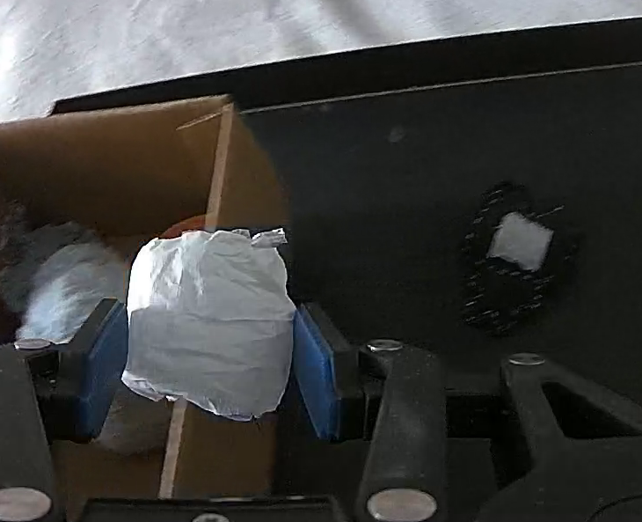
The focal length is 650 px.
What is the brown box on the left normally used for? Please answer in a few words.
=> Storing or shipping items
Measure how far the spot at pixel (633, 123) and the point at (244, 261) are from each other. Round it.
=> Around 26 cm
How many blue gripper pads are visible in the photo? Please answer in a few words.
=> Two blue pads
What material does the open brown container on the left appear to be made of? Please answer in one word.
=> Cardboard
